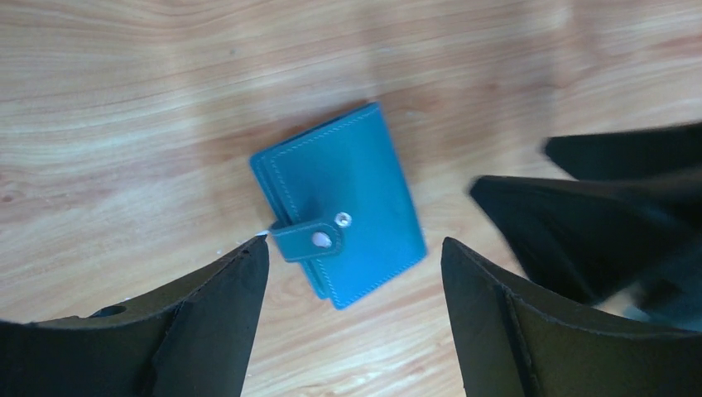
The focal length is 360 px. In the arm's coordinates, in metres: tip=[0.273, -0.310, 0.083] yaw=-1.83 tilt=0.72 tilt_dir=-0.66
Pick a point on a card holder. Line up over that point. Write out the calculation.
Card holder: at (325, 219)
Going straight down, the gripper lands at: (330, 219)
Error right in the picture ≈ -0.002 m
Error up in the picture ≈ -0.001 m
Picture right, in the arm's axes = (cos(yaw), sin(yaw)) = (cos(-1.83), sin(-1.83)) = (-0.256, -0.967)
Picture up, in the arm's axes = (-sin(yaw), cos(yaw)) = (0.967, -0.256)
Move = error right × picture right + error up × picture up = -0.002 × (-0.256, -0.967) + (-0.001) × (0.967, -0.256) = (0.000, 0.002) m
Goal = tip + move = (0.273, -0.310) + (0.000, 0.002) = (0.273, -0.308) m
Length of the move = √(0.000² + 0.002²) = 0.002 m
Lined up to begin with (within 0.02 m)? 0.002 < 0.02, so yes
